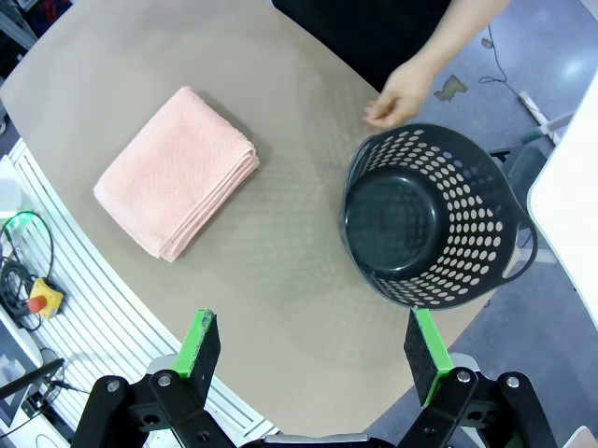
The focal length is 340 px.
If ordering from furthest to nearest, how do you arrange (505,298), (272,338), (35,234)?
(505,298)
(35,234)
(272,338)

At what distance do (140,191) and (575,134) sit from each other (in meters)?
1.00

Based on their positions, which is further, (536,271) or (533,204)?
(536,271)

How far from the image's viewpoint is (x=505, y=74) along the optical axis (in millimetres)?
1600

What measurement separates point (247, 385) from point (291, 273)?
232 millimetres

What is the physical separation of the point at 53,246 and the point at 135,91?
460 millimetres

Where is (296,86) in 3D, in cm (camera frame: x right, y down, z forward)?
(-0.7, -27.2, 60.6)

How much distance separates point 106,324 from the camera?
2.335ft

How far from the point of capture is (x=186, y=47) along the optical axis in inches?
23.59

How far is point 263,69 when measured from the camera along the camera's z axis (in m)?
0.60

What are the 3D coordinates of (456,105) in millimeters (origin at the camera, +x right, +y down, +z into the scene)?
(826, -658, 1582)

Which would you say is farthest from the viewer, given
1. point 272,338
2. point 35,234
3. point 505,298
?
point 505,298

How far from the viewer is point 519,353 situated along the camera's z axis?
1.53 meters

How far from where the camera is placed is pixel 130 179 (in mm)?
530

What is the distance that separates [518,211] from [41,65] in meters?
1.03

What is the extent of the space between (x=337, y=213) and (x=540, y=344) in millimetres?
1772

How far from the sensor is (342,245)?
0.60 m

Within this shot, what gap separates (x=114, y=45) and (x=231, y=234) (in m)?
0.51

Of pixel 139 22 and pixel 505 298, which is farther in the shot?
pixel 505 298

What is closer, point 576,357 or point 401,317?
point 401,317

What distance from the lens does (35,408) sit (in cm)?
64.0

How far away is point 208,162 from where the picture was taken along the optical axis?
1.759 feet

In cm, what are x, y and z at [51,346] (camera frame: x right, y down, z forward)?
(-67.8, 32.1, 70.5)
